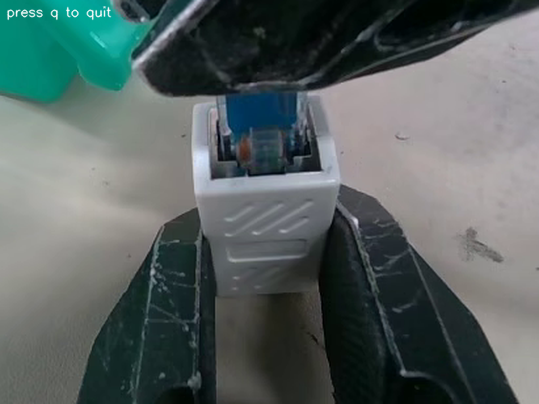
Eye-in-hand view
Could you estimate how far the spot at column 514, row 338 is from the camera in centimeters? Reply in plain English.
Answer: The spot at column 514, row 338 sits about 9.3 centimetres away.
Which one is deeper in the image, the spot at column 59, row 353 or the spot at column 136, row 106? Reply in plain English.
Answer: The spot at column 136, row 106 is further.
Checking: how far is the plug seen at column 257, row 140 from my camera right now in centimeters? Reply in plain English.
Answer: It's roughly 7.6 centimetres from the lens.
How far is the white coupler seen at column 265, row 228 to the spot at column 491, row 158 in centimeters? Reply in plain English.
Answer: I'd say 6.0 centimetres.
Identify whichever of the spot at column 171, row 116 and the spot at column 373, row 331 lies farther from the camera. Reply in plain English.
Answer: The spot at column 171, row 116, by depth.
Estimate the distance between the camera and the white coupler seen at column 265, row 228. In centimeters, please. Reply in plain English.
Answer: Somewhere near 8.3 centimetres.
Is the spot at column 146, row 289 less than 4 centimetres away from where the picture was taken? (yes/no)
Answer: no
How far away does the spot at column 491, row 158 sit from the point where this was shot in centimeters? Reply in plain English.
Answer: That's 11.6 centimetres.
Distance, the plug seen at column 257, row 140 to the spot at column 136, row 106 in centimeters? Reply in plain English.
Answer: Around 5.3 centimetres.
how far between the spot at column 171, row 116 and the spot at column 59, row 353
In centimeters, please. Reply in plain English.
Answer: My estimate is 5.7 centimetres.
